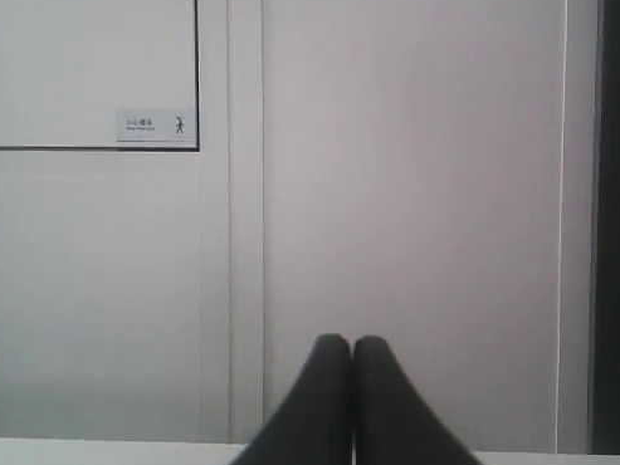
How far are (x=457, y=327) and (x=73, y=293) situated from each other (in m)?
0.640

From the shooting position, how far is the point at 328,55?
98.5 cm

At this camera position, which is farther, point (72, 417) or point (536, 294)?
point (72, 417)

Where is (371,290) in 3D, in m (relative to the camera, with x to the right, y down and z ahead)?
(0.101, 0.095, 1.007)

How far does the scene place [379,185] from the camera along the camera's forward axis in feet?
3.251

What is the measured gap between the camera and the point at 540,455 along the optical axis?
72.8cm

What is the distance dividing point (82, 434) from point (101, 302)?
233 millimetres

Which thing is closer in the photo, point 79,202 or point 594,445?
point 594,445

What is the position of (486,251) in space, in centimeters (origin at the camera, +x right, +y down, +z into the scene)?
(28.0, 3.1, 97.5)

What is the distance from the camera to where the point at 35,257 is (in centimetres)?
107.9

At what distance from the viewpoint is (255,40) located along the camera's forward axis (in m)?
0.998

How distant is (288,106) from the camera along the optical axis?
1.000m

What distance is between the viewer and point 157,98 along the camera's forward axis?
1.027 meters

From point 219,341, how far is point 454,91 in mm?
561

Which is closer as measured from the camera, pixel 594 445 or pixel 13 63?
pixel 594 445

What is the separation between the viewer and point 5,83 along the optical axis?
105.9 centimetres

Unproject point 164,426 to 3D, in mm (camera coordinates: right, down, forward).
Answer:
(-246, 329, 1083)

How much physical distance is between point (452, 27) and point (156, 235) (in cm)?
58.5

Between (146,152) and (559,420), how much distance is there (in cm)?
79.4

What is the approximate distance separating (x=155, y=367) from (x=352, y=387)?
1.030m

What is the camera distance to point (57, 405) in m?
1.099
